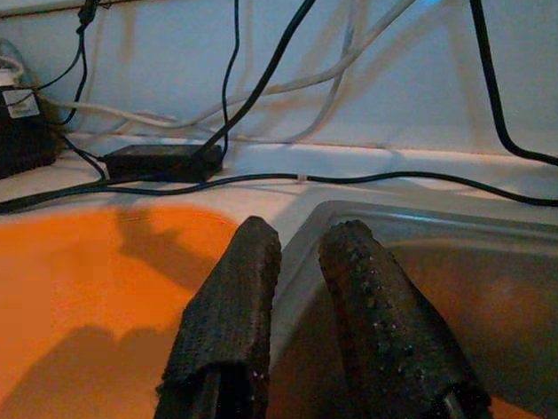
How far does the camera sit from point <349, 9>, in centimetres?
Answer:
In this image, the depth of point <349, 9> is roughly 30.3cm.
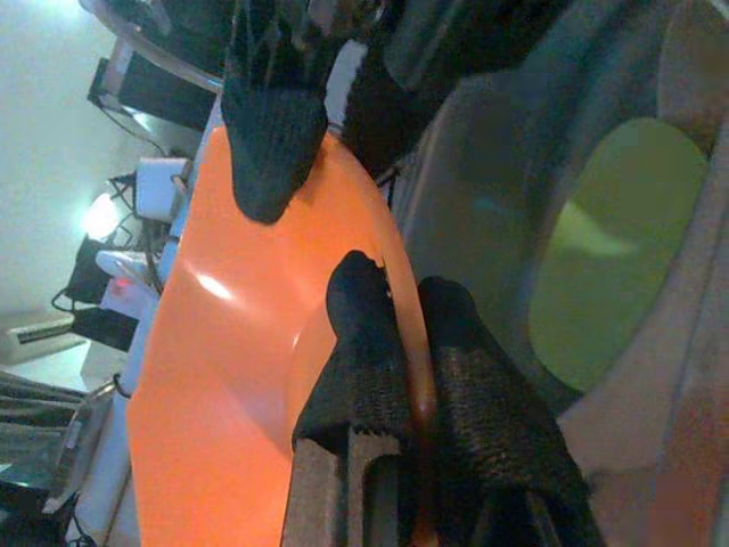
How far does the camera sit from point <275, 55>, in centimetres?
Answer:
In this image, the depth of point <275, 55> is roughly 10.5cm.
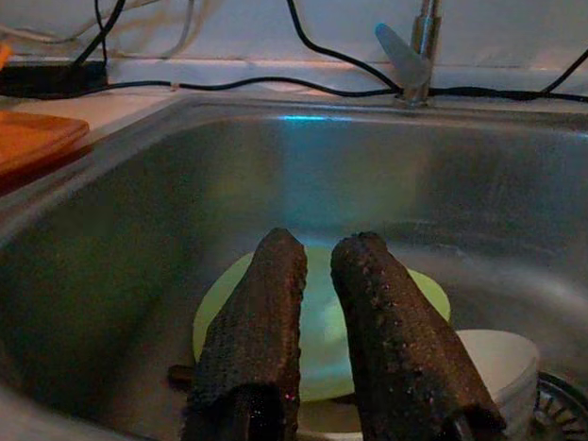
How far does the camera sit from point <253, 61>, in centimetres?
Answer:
In this image, the depth of point <253, 61> is roughly 46.3cm.
